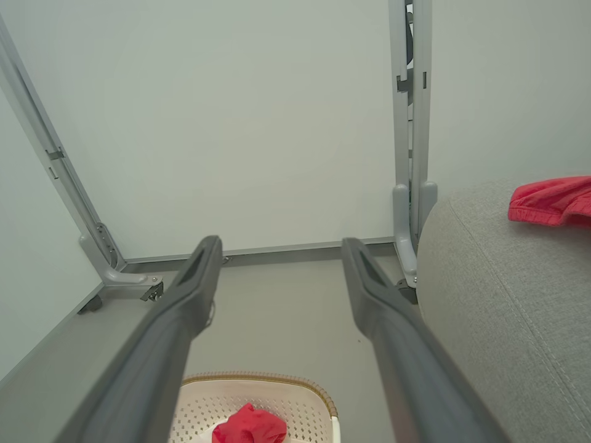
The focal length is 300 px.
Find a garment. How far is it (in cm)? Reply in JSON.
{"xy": [253, 426], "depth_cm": 46.3}
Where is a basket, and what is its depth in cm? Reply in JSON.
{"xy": [214, 394], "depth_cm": 50.6}
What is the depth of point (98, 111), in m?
0.839
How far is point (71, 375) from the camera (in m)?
0.776
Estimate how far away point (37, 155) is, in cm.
80.2
